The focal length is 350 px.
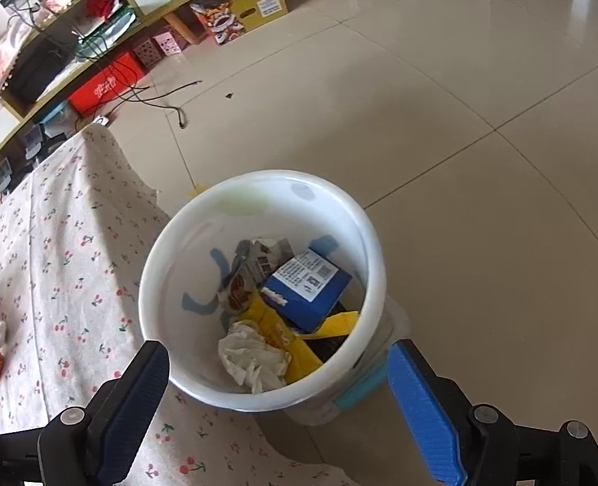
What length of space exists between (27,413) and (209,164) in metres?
0.630

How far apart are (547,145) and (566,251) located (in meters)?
0.237

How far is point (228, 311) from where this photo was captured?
37.3 centimetres

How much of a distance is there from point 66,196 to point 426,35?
92.9 centimetres

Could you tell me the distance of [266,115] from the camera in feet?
2.555

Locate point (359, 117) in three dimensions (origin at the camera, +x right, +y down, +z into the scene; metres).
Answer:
(0.132, -0.267, 0.704)

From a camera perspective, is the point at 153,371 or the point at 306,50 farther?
the point at 306,50

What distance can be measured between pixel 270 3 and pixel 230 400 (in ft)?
3.833

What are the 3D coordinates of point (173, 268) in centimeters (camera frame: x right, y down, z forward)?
(-10.8, 2.1, 28.5)

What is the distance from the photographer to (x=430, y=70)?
28.63 inches

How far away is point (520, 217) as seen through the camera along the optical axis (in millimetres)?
520

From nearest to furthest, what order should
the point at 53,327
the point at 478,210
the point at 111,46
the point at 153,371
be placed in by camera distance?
the point at 153,371
the point at 53,327
the point at 478,210
the point at 111,46

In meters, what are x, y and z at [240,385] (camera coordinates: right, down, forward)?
(-0.048, 0.119, 0.272)

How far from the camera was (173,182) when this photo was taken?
0.758 m

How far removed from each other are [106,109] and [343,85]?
2.756 feet

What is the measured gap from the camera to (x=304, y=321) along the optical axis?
0.949 feet

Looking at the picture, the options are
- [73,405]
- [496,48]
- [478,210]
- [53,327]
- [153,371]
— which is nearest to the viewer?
[153,371]

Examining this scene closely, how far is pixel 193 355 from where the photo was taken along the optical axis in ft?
0.902

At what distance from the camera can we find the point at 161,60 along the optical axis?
1.088 m

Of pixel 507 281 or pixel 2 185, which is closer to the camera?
pixel 507 281

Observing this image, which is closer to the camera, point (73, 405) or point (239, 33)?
point (73, 405)

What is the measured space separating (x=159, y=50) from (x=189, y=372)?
1231 mm

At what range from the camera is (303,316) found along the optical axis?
0.288 meters
